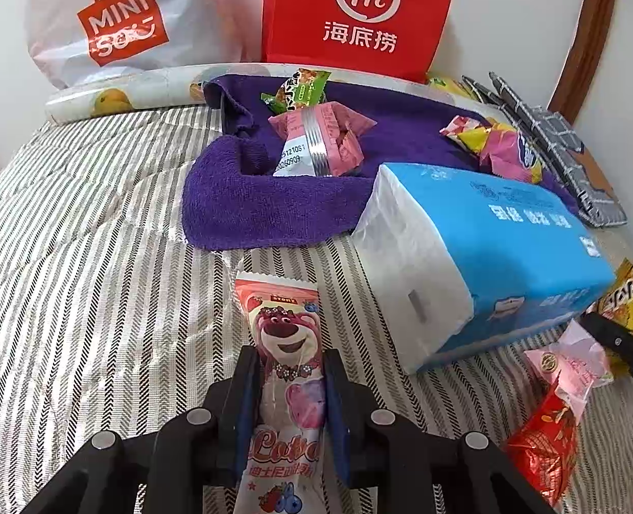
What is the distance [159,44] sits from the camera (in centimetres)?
24.8

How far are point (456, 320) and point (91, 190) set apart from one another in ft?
0.78

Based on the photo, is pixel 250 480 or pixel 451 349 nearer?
pixel 250 480

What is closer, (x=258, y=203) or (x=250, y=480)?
(x=250, y=480)

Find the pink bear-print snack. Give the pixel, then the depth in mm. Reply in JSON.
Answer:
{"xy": [285, 399], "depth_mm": 92}

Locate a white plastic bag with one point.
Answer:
(114,10)

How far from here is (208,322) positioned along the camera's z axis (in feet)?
0.43

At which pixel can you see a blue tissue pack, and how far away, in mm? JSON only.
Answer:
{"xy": [492, 261], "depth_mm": 105}

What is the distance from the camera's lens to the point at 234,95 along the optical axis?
0.26 meters

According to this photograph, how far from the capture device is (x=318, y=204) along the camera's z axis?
6.24 inches

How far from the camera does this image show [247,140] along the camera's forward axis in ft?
0.63

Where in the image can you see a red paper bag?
(359, 0)

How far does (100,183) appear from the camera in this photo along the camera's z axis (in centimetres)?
19.0

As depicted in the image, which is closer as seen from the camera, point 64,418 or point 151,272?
point 64,418

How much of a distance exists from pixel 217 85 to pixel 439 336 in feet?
0.90

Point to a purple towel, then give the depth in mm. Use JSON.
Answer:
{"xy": [252, 200], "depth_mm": 149}

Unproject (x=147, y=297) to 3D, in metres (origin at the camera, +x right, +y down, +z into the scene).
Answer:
(-0.081, 0.019, 0.135)

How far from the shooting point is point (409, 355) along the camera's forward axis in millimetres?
127

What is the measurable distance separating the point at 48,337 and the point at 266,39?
0.38 metres

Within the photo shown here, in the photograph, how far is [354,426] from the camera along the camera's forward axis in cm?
7.0

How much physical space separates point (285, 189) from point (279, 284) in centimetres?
4.7

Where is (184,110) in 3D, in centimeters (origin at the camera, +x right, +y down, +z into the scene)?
(-13.7, -16.1, 29.0)

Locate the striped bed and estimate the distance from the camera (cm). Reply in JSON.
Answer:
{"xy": [63, 281], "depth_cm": 12.9}
